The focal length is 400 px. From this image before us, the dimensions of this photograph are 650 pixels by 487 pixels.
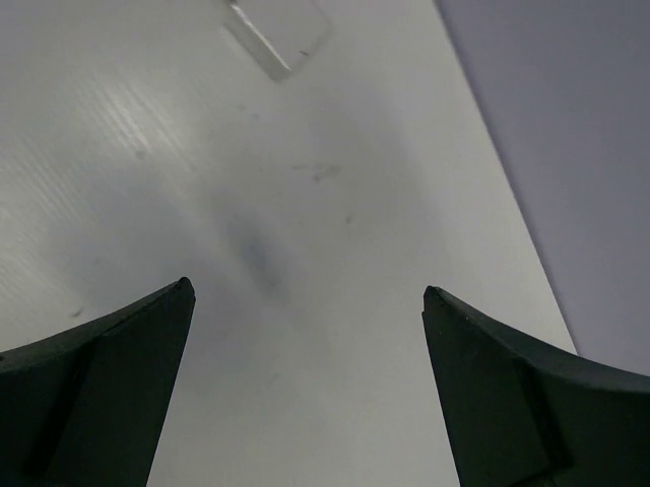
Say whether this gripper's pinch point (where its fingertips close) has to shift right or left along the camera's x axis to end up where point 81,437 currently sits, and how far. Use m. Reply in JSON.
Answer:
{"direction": "left", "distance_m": 0.045}

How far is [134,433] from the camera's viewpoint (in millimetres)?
104

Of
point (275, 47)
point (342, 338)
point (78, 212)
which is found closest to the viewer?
point (78, 212)

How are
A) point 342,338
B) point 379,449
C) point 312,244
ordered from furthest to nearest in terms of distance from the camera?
point 379,449, point 342,338, point 312,244

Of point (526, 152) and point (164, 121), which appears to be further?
point (526, 152)

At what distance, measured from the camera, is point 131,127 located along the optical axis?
11.08 inches

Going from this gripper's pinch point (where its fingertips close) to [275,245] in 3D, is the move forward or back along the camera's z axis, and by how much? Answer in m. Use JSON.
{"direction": "forward", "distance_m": 0.192}

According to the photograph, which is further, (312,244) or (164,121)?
(312,244)

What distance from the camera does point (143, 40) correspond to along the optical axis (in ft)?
0.905

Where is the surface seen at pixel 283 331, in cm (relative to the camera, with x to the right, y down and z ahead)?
(-3.6, 7.6, 35.7)

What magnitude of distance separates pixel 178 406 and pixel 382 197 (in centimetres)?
25.6

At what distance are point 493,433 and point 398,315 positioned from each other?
324 millimetres

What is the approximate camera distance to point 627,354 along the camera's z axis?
1.528ft

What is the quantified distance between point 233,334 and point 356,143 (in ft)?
0.655

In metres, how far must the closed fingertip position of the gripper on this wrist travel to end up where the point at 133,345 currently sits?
0.064

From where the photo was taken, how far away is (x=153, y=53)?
0.918 ft

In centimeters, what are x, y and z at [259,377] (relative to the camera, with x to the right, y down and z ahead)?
(-5.7, 11.8, 35.5)

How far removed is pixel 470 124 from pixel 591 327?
297 millimetres

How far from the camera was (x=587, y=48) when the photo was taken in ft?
0.922

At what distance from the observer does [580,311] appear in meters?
0.481

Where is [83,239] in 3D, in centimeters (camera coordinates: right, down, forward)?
(-17.1, -0.4, 28.0)

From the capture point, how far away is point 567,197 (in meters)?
0.383

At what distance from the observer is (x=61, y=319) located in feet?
0.928

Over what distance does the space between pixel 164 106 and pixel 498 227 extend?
35.9 centimetres

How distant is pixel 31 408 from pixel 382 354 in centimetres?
36.6

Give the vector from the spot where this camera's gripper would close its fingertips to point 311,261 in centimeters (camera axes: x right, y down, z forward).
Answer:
(-0.5, -0.4, 20.8)

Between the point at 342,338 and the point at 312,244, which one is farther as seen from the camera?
the point at 342,338
